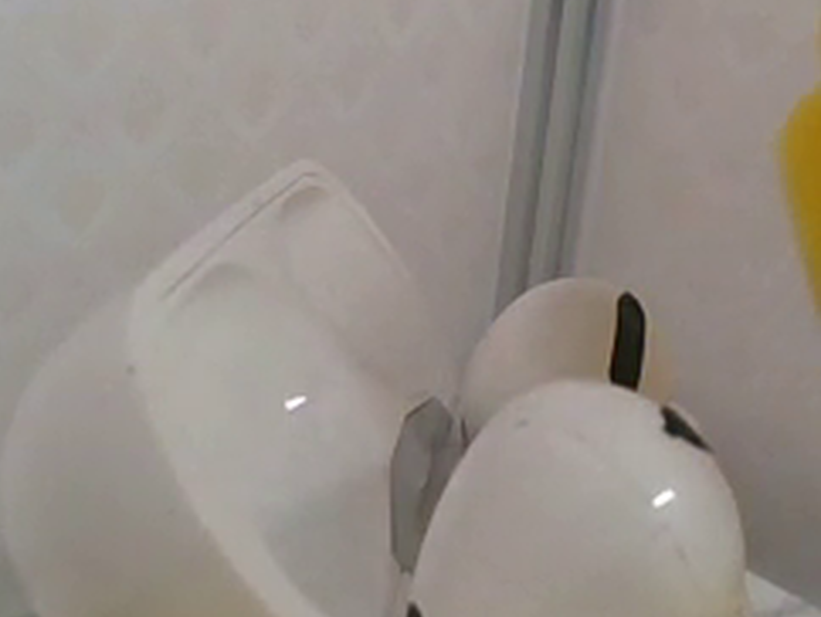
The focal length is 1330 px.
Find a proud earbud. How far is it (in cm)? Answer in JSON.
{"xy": [581, 550], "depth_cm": 6.0}
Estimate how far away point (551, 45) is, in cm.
77.6
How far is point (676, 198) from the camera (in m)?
0.781
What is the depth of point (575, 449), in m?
0.061
